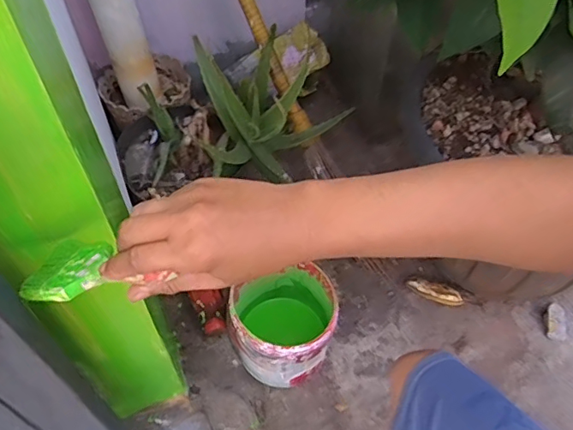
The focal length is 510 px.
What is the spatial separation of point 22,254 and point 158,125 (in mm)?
598

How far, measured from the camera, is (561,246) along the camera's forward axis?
0.336m

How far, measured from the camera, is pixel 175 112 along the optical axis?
1.036 metres

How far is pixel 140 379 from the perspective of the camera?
76.3 cm

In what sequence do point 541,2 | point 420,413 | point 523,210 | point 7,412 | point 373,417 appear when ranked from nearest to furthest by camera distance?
point 523,210 → point 541,2 → point 7,412 → point 420,413 → point 373,417

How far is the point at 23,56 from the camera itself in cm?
32.5

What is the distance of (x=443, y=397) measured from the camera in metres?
0.644

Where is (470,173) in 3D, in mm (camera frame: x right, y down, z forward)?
(123, -29, 348)

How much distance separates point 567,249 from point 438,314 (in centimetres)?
74.9

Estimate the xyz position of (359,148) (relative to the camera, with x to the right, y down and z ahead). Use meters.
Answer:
(0.187, -0.176, 1.330)

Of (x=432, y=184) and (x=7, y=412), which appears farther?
(x=7, y=412)

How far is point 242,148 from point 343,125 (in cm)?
40.4

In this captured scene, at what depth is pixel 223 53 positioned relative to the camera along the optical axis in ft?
4.222

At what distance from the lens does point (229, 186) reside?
0.364 metres

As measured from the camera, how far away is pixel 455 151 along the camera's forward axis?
0.802m

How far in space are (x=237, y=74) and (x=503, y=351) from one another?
881 millimetres

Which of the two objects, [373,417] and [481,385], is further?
[373,417]

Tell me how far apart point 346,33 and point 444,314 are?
26.67 inches

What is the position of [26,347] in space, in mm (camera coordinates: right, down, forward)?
(-224, 113, 436)

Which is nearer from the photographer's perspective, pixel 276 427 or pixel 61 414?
pixel 61 414

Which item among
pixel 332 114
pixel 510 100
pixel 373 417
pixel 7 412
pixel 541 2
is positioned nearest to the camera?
pixel 541 2

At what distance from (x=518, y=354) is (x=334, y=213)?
82.7 centimetres

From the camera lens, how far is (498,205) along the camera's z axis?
33.6cm
